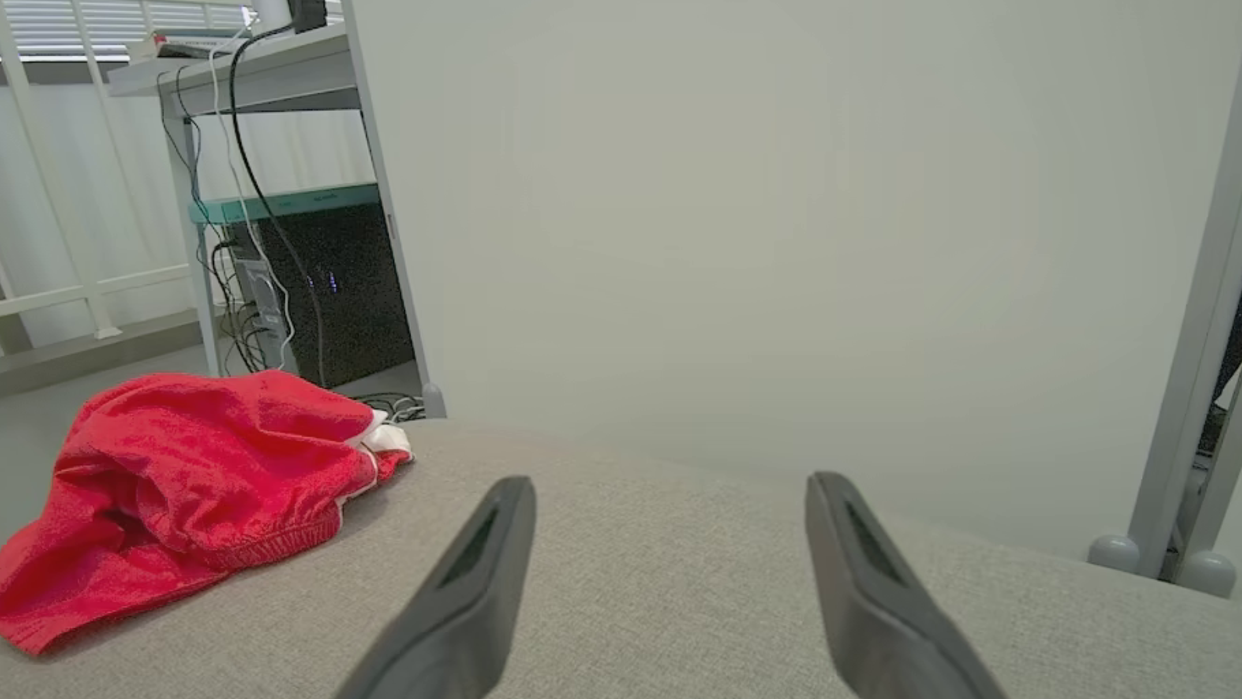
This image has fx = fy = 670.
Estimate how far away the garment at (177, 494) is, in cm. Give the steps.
Real size: about 13.2 cm
Endpoints: (134, 381), (212, 583)
Size in the image = sqrt((212 - 134)^2 + (583 - 381)^2) = 217 px
Distance from the camera = focal length * real size / size in the image = 670 * 13.2 / 217 = 40.8 cm
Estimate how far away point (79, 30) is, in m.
1.807
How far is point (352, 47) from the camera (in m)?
0.908
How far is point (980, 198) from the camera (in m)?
0.565
